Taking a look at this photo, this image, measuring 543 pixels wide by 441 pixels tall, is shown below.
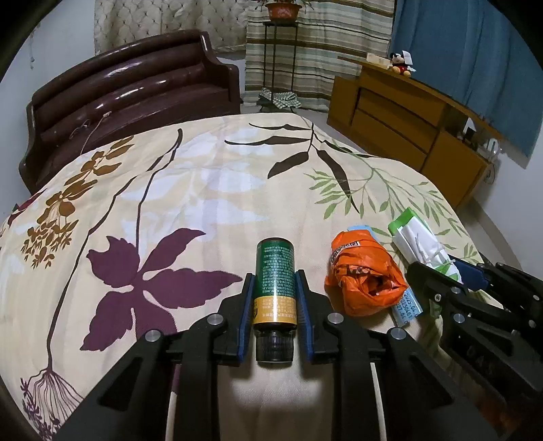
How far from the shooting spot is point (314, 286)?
12.8 cm

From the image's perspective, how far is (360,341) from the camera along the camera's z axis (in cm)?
6.3

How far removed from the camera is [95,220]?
5.85 inches

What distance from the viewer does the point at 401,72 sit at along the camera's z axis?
35.00 inches

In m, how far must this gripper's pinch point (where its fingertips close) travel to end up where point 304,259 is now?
0.027

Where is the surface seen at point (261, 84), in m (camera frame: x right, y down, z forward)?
(-0.129, -1.430, 1.720)

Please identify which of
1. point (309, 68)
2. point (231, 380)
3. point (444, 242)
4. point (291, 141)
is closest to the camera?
point (231, 380)

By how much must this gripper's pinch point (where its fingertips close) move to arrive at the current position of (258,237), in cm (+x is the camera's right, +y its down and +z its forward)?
(-1.2, -2.8, 1.8)

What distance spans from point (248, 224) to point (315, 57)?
211.5 centimetres

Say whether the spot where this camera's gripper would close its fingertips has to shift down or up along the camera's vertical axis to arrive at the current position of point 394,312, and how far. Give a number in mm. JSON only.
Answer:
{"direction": "down", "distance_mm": 20}

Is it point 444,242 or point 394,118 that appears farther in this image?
point 394,118

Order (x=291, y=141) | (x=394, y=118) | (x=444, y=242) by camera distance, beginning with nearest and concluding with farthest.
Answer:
(x=444, y=242), (x=291, y=141), (x=394, y=118)

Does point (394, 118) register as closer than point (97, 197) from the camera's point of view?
No

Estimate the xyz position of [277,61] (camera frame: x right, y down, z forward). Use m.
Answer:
(0.024, -1.531, 1.466)

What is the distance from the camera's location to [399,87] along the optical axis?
87.9 centimetres

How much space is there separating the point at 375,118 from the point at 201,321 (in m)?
1.574

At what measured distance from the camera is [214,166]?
0.209m

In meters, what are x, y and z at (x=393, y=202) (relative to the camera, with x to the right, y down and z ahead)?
(0.120, -0.026, 0.184)

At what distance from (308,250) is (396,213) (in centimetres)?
10.2

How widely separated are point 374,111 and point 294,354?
5.106ft

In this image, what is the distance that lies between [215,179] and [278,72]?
1.966m

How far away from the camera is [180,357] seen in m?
0.062

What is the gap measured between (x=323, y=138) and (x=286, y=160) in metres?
0.115

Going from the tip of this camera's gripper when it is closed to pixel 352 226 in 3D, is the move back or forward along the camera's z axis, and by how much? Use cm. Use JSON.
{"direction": "forward", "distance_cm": 2.9}

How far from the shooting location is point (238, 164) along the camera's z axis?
0.211 m

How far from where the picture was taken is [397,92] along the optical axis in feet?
2.993

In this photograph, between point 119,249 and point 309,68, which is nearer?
point 119,249
